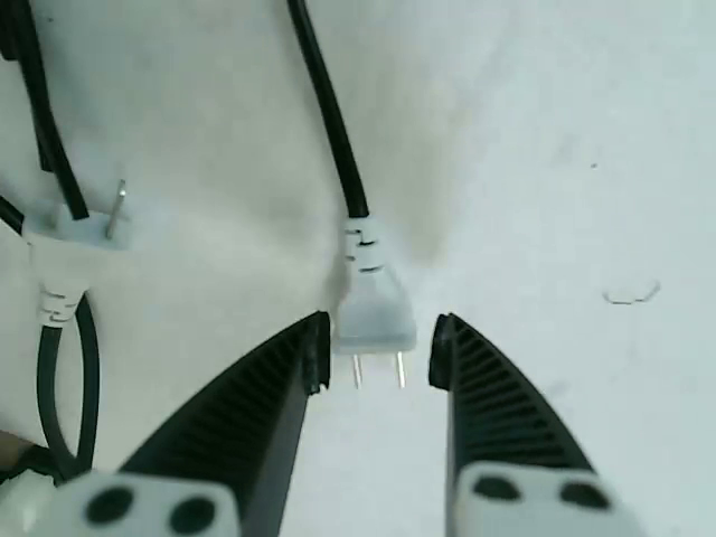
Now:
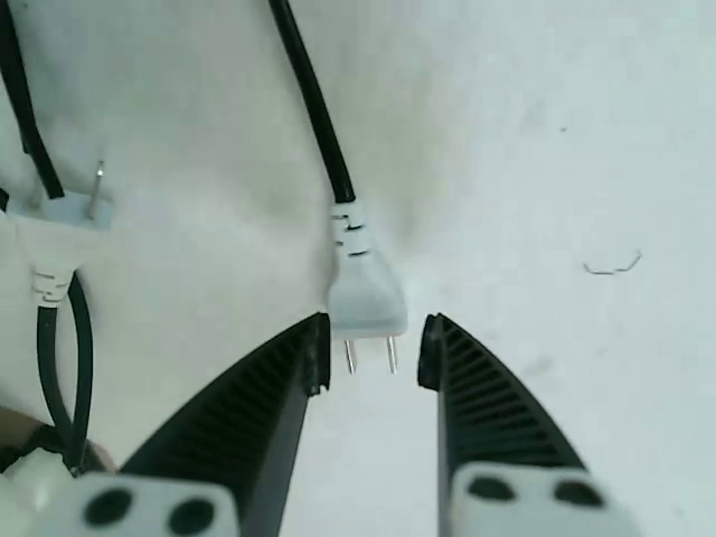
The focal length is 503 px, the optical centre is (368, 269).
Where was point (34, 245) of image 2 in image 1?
[47, 264]
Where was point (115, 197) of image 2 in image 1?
[132, 217]
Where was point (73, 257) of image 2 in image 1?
[87, 277]
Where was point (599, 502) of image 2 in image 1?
on the gripper
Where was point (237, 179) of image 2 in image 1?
[260, 202]
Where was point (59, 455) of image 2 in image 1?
[50, 478]
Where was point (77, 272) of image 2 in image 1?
[87, 293]
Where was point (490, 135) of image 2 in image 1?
[515, 167]
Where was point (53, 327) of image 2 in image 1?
[55, 346]
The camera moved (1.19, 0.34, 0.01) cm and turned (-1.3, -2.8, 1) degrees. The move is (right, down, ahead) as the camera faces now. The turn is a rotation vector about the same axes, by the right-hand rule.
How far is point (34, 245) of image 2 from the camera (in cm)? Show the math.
Match in image 1: (47, 264)
Lens distortion: small
With the camera's turn undone = (47, 264) rotated by (1.3, 2.8, -1) degrees = (80, 258)
Disparity in x = 80 - 34 = 46 px
Pixels from centre = 80 - 368 = -288 px
Depth = (focal length * move right - pixels from centre * move ahead) / disparity = (503 * 1.19 - (-288) * 0.01) / 46 = (598.57 - (-2.88)) / 46 = 601.45 / 46 = 13.1 cm
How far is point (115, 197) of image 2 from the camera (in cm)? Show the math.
Match in image 1: (132, 217)
Lens distortion: small
With the camera's turn undone = (132, 217) rotated by (1.3, 2.8, -1) degrees = (160, 211)
Disparity in x = 160 - 115 = 45 px
Pixels from centre = 160 - 368 = -208 px
Depth = (focal length * move right - pixels from centre * move ahead) / disparity = (503 * 1.19 - (-208) * 0.01) / 45 = (598.57 - (-2.08)) / 45 = 600.65 / 45 = 13.3 cm
